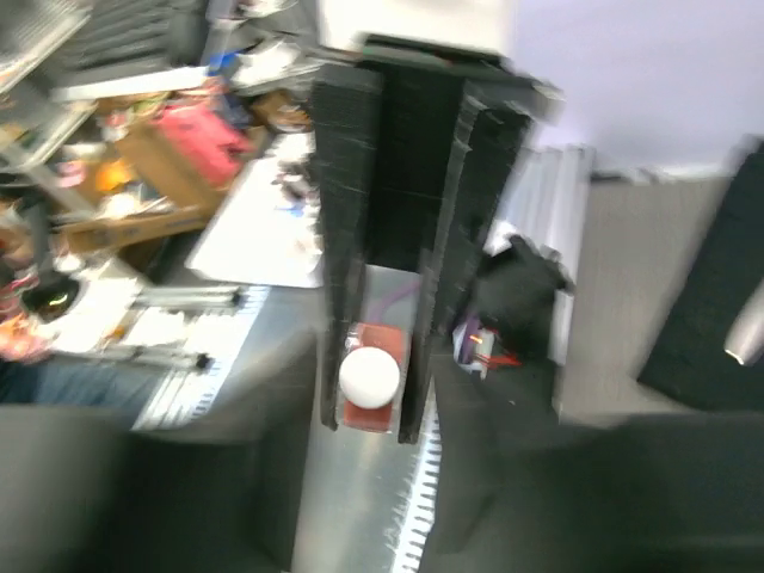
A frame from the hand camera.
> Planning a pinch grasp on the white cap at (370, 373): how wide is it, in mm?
15 mm
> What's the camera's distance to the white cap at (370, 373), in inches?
4.7 in
